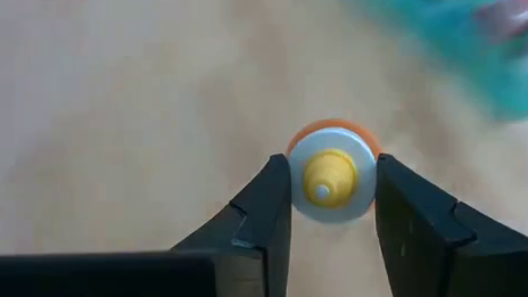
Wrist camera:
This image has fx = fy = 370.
what is distance of the small orange food coloring bottle at x=331, y=181 to the camera
3.7 inches
